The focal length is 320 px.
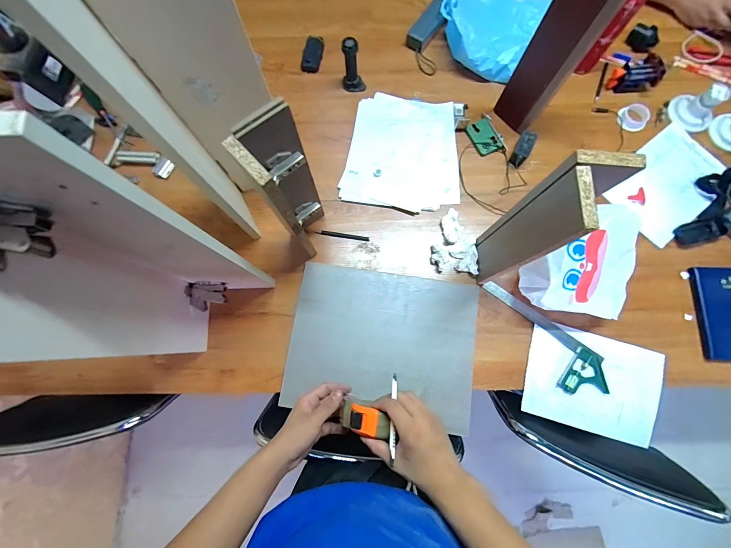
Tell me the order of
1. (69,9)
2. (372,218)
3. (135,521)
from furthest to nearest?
(135,521) > (372,218) > (69,9)

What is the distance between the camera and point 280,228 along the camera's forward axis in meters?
0.782

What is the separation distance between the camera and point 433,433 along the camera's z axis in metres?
0.414

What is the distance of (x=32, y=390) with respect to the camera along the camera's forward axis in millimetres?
676

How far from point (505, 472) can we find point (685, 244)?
40.03 inches

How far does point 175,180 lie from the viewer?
81.2cm

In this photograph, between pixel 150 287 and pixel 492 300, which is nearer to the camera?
pixel 150 287

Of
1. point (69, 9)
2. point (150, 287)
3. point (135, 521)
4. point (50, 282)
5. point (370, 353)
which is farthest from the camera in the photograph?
point (135, 521)

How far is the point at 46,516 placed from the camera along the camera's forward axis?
1002 mm

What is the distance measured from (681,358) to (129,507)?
1.868 meters

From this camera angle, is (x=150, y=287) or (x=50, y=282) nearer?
(x=50, y=282)

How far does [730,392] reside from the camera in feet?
3.693

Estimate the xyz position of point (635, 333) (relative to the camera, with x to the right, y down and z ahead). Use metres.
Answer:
(0.617, 0.135, 0.725)

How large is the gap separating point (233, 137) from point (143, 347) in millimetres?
440

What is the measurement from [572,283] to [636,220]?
0.583ft

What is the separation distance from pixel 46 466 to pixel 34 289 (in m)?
1.056

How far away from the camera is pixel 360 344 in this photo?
28.12 inches

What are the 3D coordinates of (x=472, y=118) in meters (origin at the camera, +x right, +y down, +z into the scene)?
(0.281, -0.408, 0.834)

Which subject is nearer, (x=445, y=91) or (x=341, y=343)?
(x=341, y=343)

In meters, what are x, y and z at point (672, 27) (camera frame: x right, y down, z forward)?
(0.855, -0.687, 0.886)

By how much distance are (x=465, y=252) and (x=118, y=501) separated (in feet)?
5.176

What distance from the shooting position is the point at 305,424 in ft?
1.506

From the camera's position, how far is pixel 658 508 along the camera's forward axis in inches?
48.16
